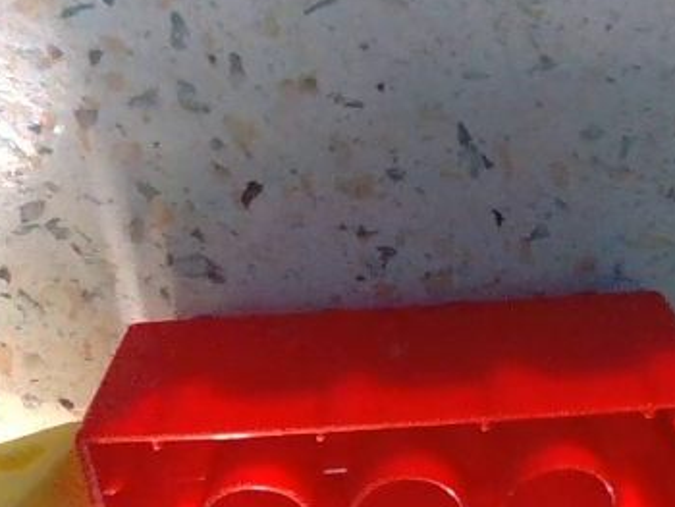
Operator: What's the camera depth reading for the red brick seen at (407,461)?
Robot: 8.2 centimetres from the camera.
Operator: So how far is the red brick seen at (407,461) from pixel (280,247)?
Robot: About 2.9 centimetres.
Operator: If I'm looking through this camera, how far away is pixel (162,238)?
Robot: I'd say 9.2 centimetres.
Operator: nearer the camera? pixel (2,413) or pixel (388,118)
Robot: Pixel (388,118), by the look of it.
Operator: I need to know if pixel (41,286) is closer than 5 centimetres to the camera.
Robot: no
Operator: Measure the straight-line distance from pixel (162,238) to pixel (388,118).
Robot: Approximately 3.1 centimetres.
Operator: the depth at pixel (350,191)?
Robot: Around 8.8 centimetres.
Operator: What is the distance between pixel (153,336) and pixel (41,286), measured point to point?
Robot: Just about 1.7 centimetres.
